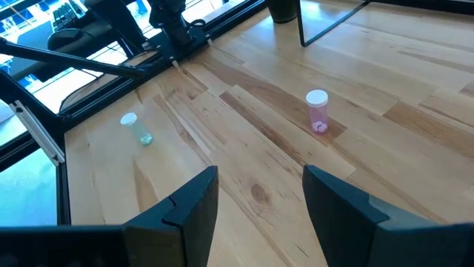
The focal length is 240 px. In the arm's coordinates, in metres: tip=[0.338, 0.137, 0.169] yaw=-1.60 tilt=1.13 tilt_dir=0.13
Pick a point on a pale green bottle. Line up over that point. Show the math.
Pale green bottle: at (133, 127)
Going straight down, the gripper lands: below the image
Offset right in the image ≈ -0.247 m
Offset up in the image ≈ 0.221 m
Image right, in the arm's axes = (cos(yaw), sin(yaw)) = (cos(-1.60), sin(-1.60)) = (-0.029, -1.000)
Image up, in the arm's axes = (-sin(yaw), cos(yaw)) = (1.000, -0.029)
Move = offset right * image right + offset up * image up = -0.247 * (-0.029, -1.000) + 0.221 * (1.000, -0.029) = (0.228, 0.241) m
Goal = tip + move = (0.338, 0.137) + (0.228, 0.241) = (0.566, 0.378) m
Length of the move = sqrt(0.228^2 + 0.241^2) = 0.332 m
Already lined up (within 0.02 m)? 0.332 >= 0.02, so no
